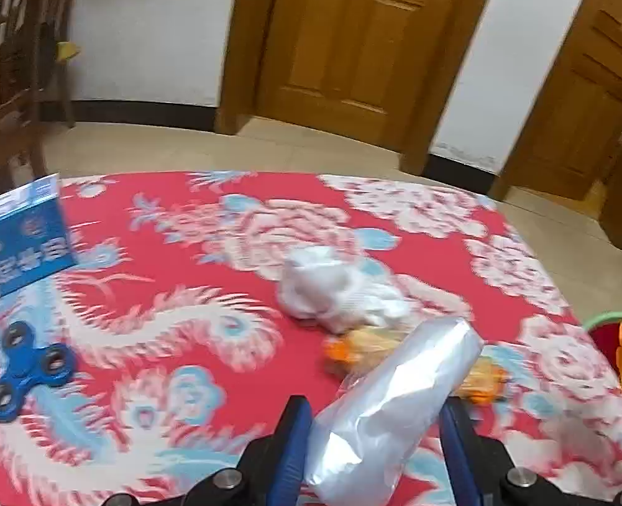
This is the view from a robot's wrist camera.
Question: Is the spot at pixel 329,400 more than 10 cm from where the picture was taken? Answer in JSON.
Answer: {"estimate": true}

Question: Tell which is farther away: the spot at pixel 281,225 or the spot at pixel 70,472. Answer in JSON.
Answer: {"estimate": "spot at pixel 281,225"}

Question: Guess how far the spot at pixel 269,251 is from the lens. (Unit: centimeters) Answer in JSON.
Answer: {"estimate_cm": 30.4}

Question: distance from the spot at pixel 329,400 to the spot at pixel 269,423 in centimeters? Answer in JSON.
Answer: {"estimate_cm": 3.9}

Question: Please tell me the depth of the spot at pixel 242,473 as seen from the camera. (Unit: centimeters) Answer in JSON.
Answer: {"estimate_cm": 7.2}

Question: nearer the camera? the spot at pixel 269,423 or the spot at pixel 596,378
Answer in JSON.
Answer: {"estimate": "spot at pixel 269,423"}

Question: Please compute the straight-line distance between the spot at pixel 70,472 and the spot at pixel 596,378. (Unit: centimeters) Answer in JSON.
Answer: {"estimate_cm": 38.6}

